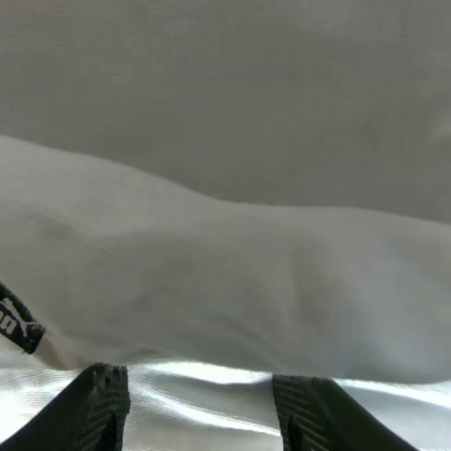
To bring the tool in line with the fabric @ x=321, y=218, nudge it right.
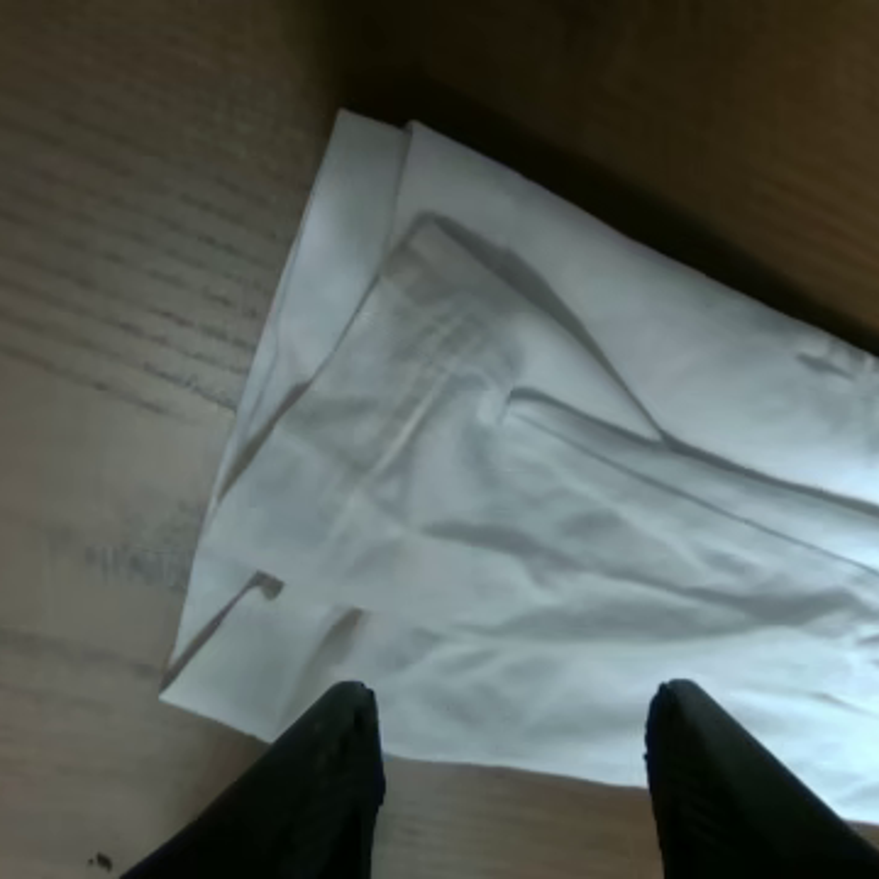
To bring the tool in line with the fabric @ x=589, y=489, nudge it right.
